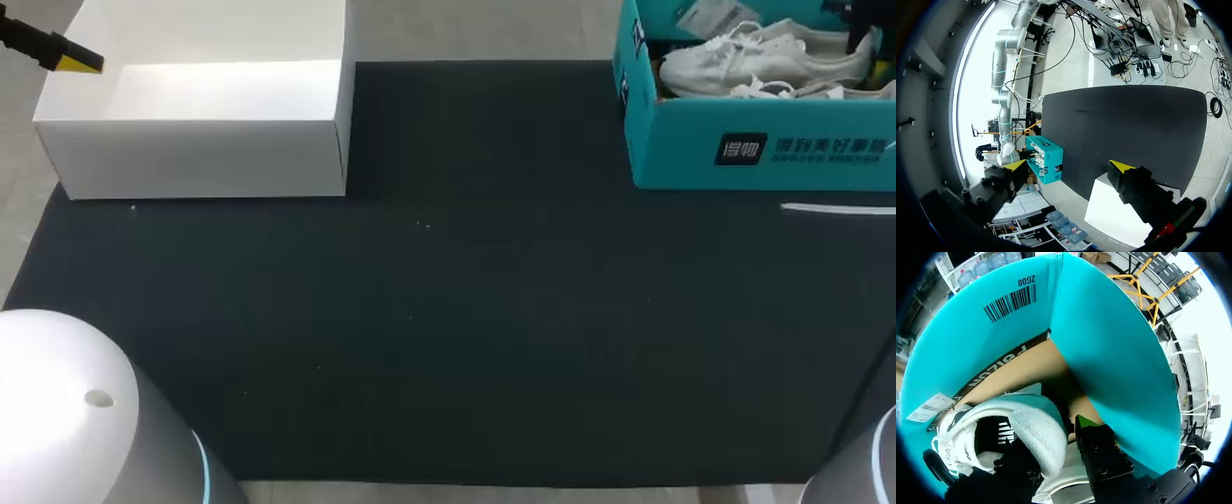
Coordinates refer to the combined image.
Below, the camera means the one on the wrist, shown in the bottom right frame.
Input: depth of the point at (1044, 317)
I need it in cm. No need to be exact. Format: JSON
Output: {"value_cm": 11}
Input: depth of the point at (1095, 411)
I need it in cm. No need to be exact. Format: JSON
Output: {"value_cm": 18}
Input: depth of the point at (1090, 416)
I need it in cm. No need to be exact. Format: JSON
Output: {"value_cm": 18}
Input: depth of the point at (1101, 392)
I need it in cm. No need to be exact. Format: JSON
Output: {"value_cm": 13}
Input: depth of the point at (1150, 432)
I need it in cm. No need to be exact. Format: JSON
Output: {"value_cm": 7}
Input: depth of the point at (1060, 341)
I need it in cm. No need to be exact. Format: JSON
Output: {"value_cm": 15}
